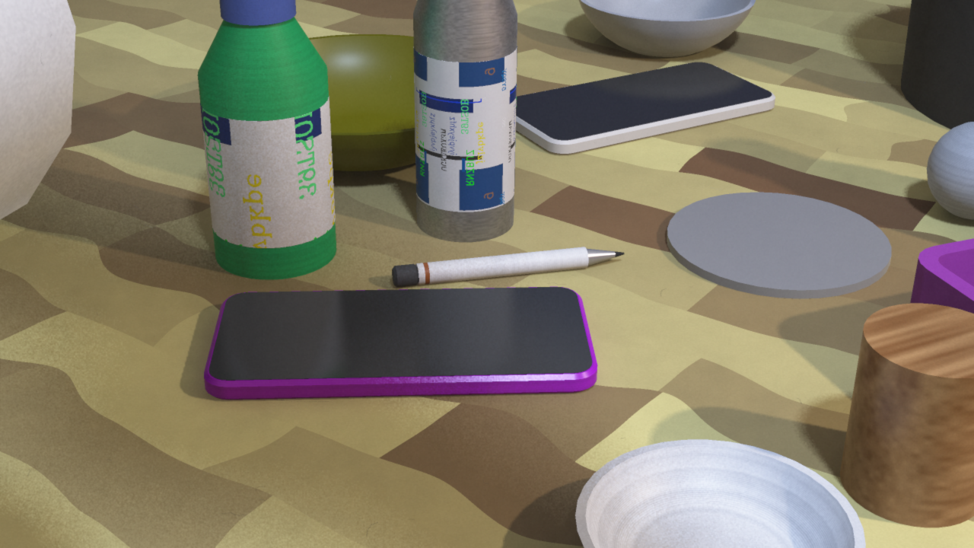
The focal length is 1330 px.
camera-to-bowl at column 666, row 32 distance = 787 millimetres
the pen at column 498, row 266 camera range = 558 millimetres
d(the spot at pixel column 367, row 131, the phone at column 400, row 343) = 226 millimetres
the cylinder at column 913, row 417 → the pen at column 498, row 266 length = 205 millimetres
the phone at column 400, row 343 observed depth = 499 millimetres
depth order the spot at pixel column 611, row 261 vs the cylinder at column 913, row 417 - farther = the spot at pixel column 611, row 261
camera range to the spot at pixel column 563, row 215 = 619 millimetres
